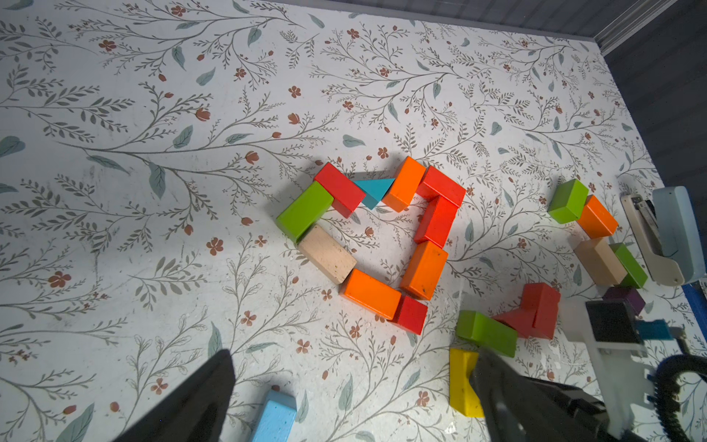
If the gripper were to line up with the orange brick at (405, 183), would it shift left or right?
Confirmed: right.
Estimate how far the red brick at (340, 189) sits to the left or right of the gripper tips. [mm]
Looks like 15 millimetres left.
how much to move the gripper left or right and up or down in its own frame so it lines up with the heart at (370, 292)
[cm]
It's 1.9 centimetres right and 9.5 centimetres down in the gripper's frame.
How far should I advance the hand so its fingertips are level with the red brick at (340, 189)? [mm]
The red brick at (340, 189): 207 millimetres.
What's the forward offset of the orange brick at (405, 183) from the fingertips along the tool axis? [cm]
Close to 23.4 centimetres.
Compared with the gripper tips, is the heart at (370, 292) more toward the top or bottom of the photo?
The heart at (370, 292) is closer to the top edge than the gripper tips.
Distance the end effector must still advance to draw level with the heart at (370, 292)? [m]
About 0.140 metres along the axis.
